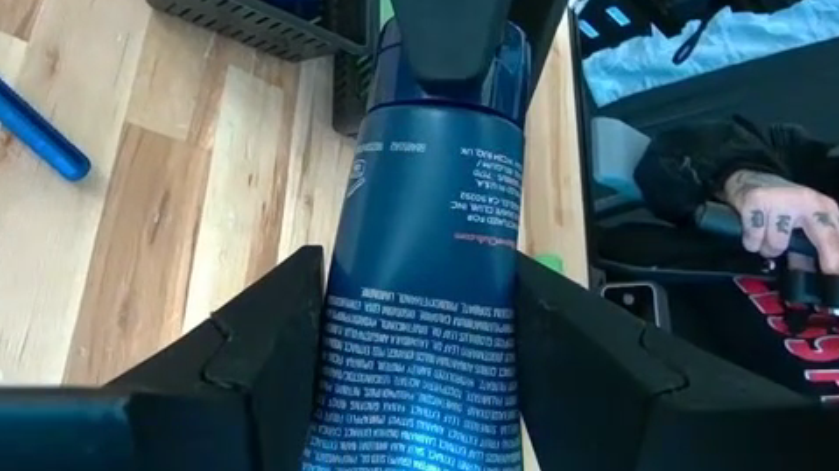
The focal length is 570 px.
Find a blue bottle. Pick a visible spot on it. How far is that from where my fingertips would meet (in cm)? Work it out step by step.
Where the fingertips would meet: at (409, 284), depth ≈ 11.0 cm
Blue bottle: at (414, 422), depth ≈ 8.3 cm
Forward = object depth - fingertip depth = 8.3 - 11.0 = -2.7 cm
Right of the fingertips ≈ -0.2 cm
Down from the fingertips ≈ 1.6 cm
Distance = sqrt(forward^2 + right^2 + down^2) = sqrt((-2.7)^2 + (-0.2)^2 + 1.6^2) = 3.1 cm
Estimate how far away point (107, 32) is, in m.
0.255
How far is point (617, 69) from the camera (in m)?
2.422
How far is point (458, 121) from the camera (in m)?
0.094
